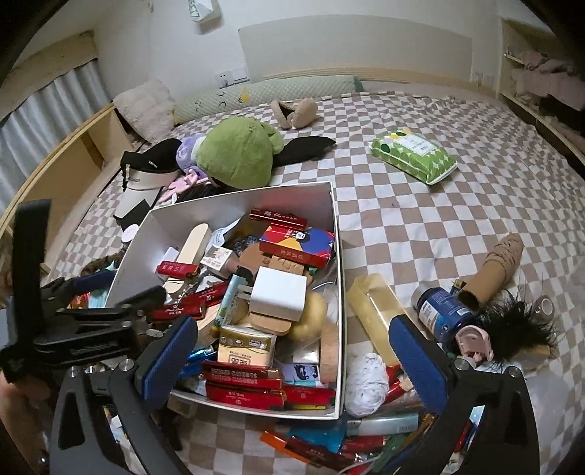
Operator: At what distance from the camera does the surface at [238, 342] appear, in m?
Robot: 0.197 m
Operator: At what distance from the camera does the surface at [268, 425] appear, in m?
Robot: 0.215 m
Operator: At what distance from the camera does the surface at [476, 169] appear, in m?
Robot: 0.405 m
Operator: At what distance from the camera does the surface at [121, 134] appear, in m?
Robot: 0.716 m
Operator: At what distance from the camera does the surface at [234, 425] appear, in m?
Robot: 0.218 m
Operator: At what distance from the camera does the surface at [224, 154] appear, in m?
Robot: 0.392 m
